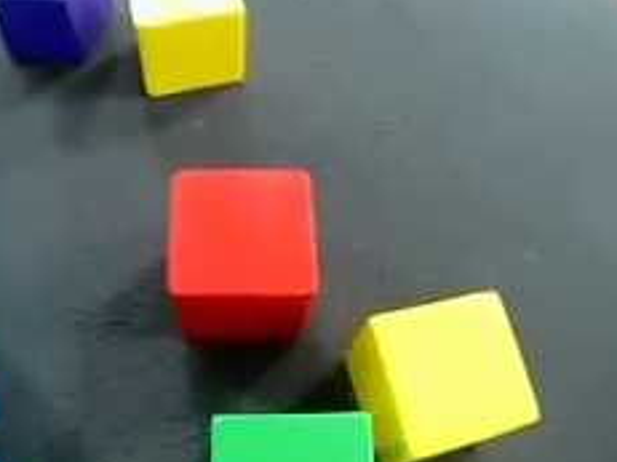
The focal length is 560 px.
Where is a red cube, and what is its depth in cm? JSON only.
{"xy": [241, 247], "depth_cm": 11.6}
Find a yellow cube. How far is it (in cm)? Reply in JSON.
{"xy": [442, 385], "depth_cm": 11.0}
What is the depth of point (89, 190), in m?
0.152
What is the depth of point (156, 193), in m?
0.153
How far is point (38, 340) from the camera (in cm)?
13.5
